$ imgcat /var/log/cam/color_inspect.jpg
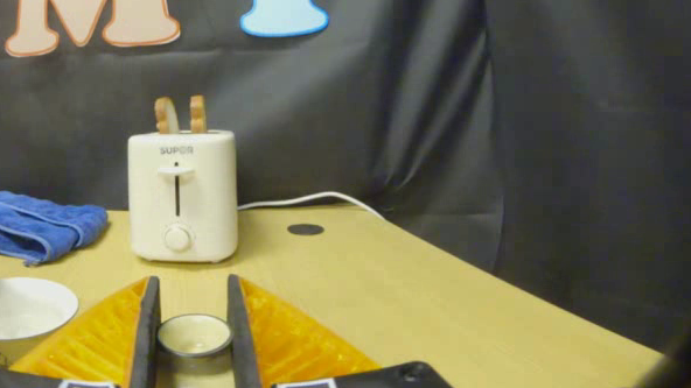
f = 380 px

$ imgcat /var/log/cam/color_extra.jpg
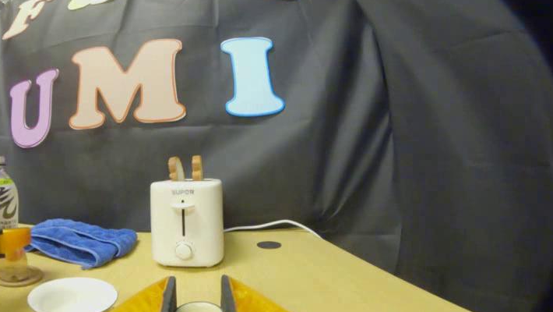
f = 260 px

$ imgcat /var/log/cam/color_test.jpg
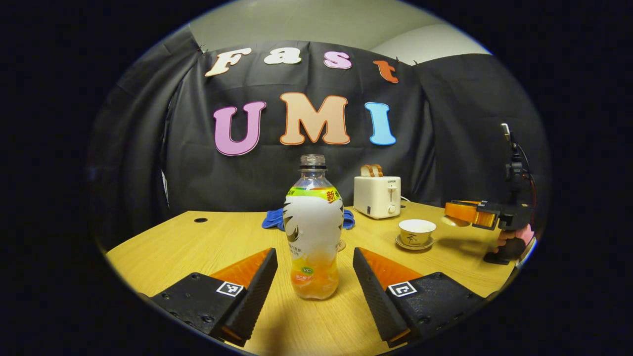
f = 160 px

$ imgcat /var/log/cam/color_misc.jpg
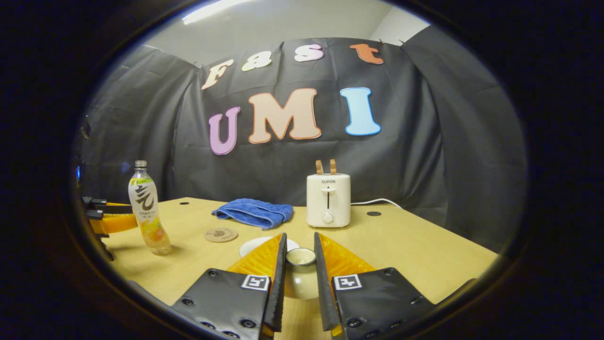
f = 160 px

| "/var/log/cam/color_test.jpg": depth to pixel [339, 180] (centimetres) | 84.8 |
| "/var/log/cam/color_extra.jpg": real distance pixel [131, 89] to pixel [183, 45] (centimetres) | 24.6 |
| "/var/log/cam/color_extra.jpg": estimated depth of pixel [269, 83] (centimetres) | 77.8 |
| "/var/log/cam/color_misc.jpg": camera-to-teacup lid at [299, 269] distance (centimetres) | 9.5 |
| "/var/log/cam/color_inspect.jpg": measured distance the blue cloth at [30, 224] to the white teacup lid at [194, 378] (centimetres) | 45.1 |
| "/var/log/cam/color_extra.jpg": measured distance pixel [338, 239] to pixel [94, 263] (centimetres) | 72.7 |
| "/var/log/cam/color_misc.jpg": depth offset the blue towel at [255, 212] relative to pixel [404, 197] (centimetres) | -17.7 |
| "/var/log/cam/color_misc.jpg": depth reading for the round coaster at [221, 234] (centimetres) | 34.8 |
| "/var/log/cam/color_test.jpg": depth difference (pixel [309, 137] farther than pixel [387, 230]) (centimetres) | 35.8 |
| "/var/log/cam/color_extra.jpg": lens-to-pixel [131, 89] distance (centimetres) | 66.8 |
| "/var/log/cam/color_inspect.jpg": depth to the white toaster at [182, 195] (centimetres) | 41.3 |
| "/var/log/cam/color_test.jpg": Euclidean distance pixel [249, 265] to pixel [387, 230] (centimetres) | 43.7 |
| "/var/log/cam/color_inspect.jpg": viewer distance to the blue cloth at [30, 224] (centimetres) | 36.6 |
